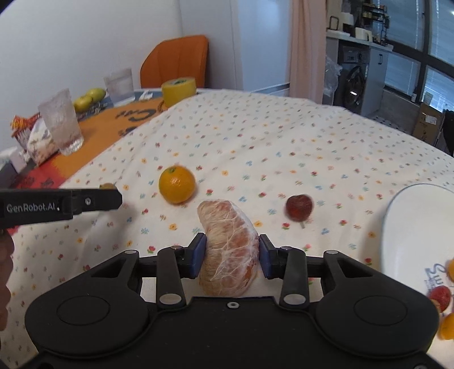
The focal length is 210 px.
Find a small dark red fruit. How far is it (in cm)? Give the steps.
Pixel: (299, 207)
Edges: (292, 220), (305, 194)
Size in the image = sqrt((305 - 292)^2 + (220 - 194)^2) = 29 px
True size ≈ 2.7 cm
Depth = focal length * true size / size in the image = 210 * 2.7 / 29 = 19.6 cm
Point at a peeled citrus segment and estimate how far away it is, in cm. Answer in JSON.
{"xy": [227, 224], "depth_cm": 14.2}
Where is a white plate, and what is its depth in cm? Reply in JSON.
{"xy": [411, 227], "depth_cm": 15.1}
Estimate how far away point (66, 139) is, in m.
0.32
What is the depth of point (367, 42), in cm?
116.8
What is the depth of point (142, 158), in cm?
26.7
